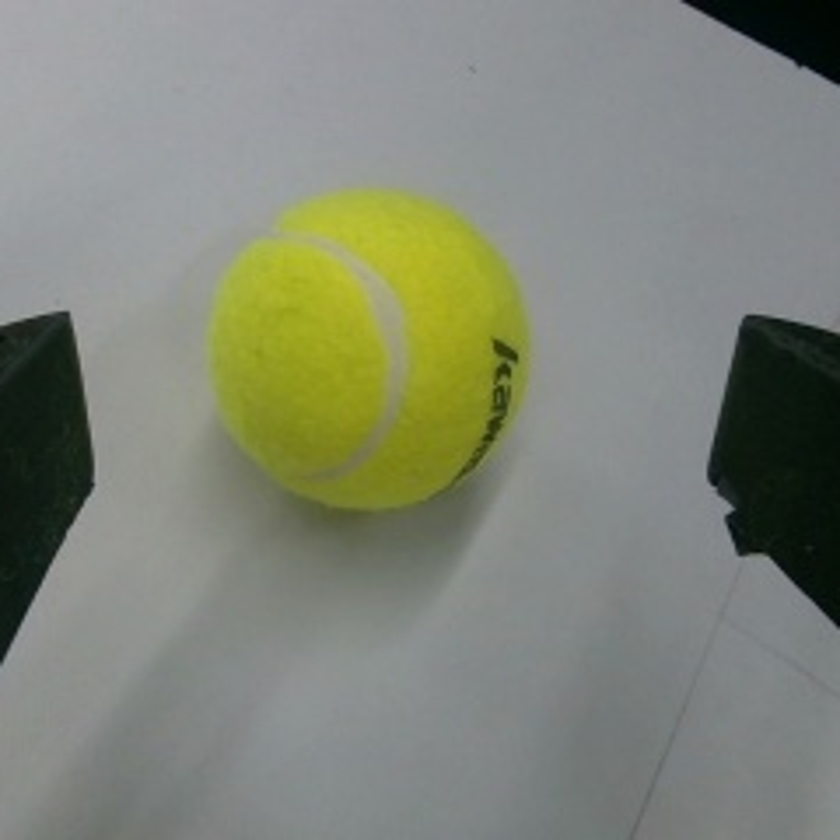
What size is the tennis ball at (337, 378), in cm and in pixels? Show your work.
Real size ≈ 6.2 cm
Edges: (255, 461), (480, 236)
Size in the image = √((480 - 255)² + (461 - 236)²) = 318 px
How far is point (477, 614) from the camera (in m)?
0.17
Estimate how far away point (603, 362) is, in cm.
21.8
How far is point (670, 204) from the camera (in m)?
0.26
